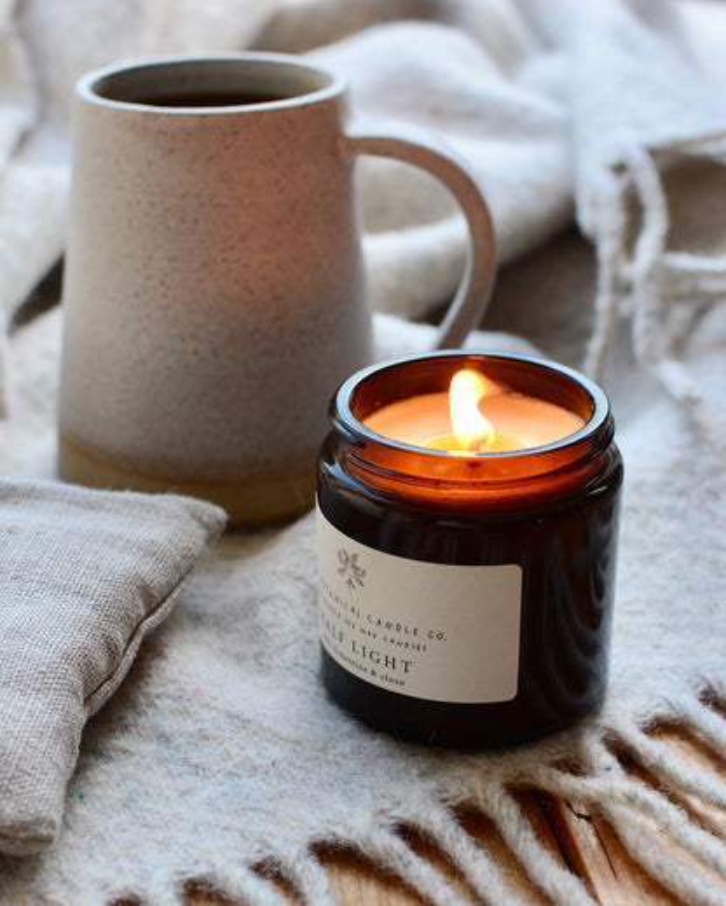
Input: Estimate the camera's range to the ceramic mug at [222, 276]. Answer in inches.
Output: 20.0 inches.
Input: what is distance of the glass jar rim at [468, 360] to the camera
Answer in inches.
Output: 18.5 inches.
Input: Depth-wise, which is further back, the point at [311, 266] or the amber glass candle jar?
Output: The point at [311, 266].
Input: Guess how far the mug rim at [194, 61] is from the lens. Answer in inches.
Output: 21.2 inches.
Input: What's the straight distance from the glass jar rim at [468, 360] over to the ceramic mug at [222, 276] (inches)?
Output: 3.0 inches.
